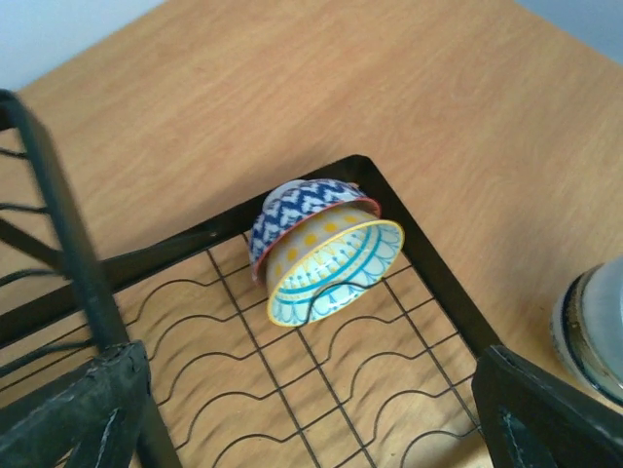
[request] How far am I from the top bowl seen at [297, 200], measured at the fingertips?
[reply] Around 18 cm.
